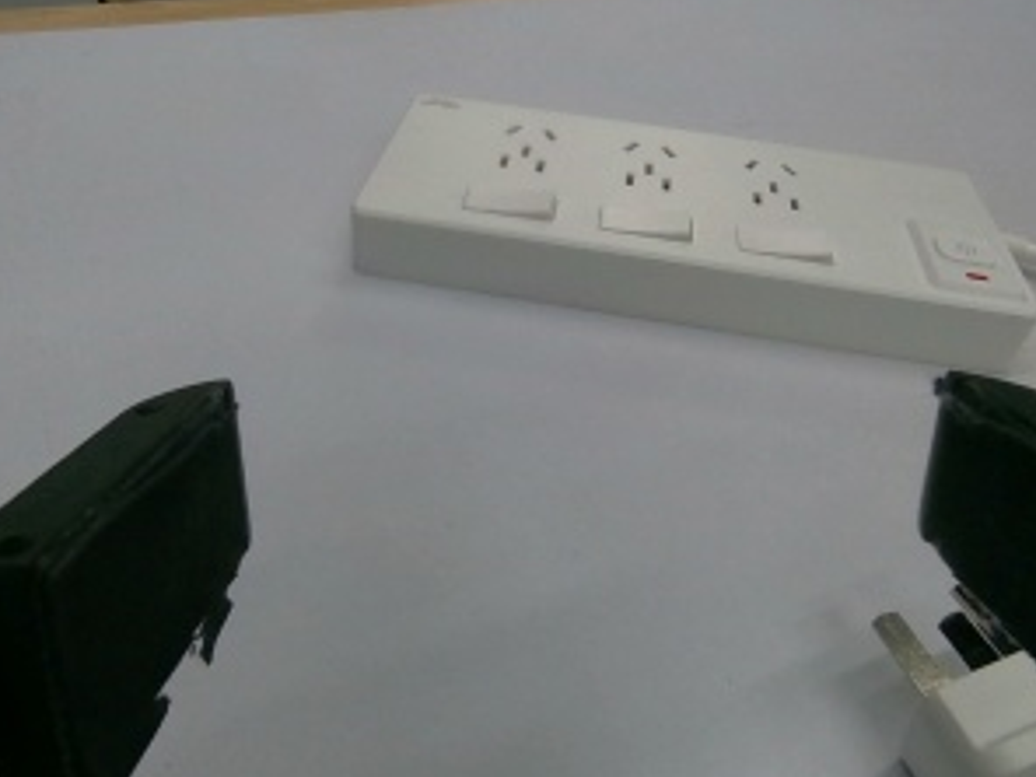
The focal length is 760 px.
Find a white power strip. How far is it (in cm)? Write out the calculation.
Position in the image: (708, 232)
Edge pixels: (373, 177), (1023, 280)
Apparent span = sqrt((1023 - 373)**2 + (280 - 177)**2) = 658 px
Physical span ~ 21.0 cm
Distance from the camera = focal length * physical span / apparent span = 760 * 21.0 / 658 = 24.3 cm
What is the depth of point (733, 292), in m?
0.237
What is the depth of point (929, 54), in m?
0.434
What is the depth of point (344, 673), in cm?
16.0
